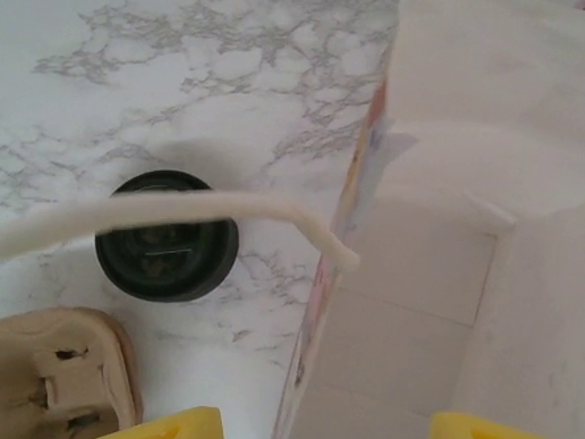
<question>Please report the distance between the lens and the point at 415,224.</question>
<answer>37.9 centimeters from the camera.</answer>
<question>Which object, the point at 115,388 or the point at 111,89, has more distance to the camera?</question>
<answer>The point at 111,89 is the more distant one.</answer>
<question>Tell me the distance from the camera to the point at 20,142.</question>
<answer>Approximately 41.0 centimeters.</answer>
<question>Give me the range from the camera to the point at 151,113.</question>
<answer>40.6 centimeters, roughly.</answer>
